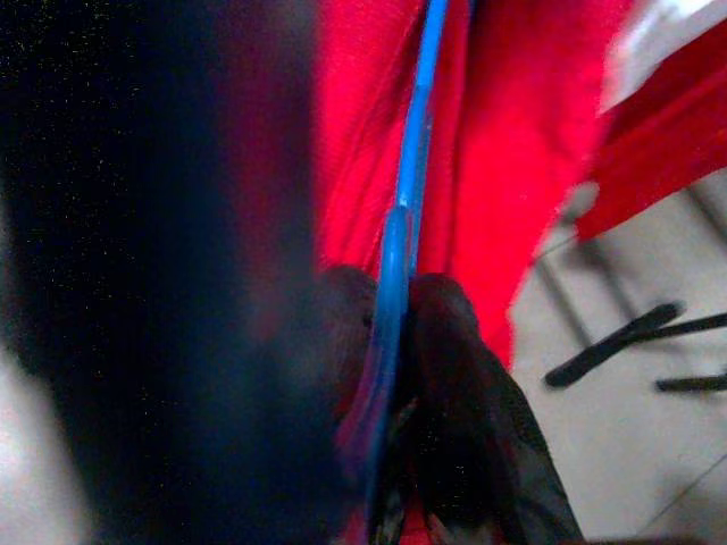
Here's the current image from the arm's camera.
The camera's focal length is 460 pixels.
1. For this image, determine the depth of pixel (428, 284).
Approximately 8.2 cm
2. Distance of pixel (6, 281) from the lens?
Approximately 9.4 cm
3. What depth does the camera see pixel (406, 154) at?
Approximately 9.5 cm
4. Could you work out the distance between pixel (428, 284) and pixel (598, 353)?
Approximately 90.9 cm
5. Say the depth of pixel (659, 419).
Approximately 87.8 cm
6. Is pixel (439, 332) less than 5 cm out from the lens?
Nope
